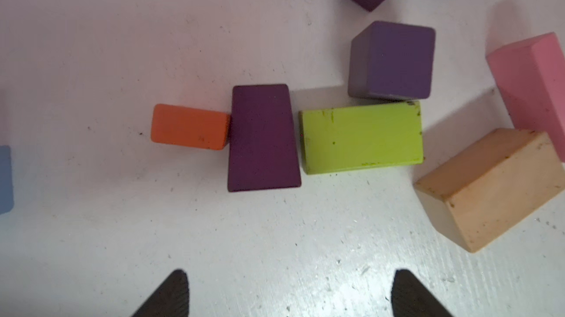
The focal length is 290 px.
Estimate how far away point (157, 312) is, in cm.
7.5
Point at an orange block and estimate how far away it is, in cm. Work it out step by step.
Position in the image: (182, 126)
Opposite edges: (152, 122), (227, 132)
Size in the image = √((227 - 152)² + (132 - 122)²) = 76 px
True size ≈ 3.1 cm
Depth = focal length × true size / size in the image = 290 × 3.1 / 76 = 11.8 cm
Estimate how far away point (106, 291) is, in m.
0.148
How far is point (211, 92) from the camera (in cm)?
15.0
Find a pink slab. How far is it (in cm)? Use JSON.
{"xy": [531, 72], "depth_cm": 14.4}
